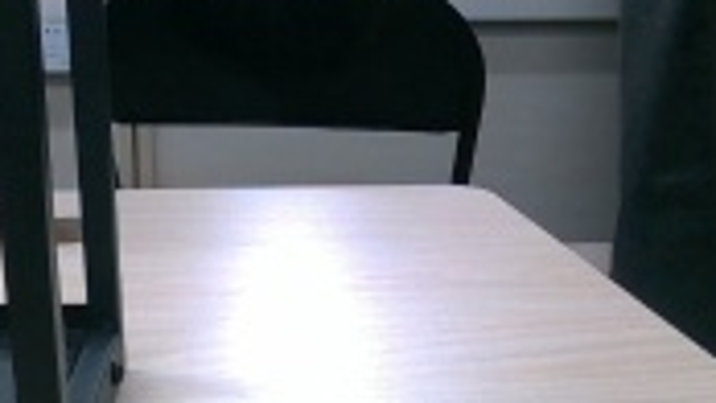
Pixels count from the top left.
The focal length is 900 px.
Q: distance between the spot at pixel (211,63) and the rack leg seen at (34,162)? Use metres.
0.848 metres
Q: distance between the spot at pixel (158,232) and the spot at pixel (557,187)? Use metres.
1.392 metres
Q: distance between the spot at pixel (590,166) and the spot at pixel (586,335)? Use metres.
1.472 metres
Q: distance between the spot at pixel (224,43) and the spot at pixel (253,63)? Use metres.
0.039 metres
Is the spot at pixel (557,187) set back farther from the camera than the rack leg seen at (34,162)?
yes
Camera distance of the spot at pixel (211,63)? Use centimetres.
101.6 centimetres
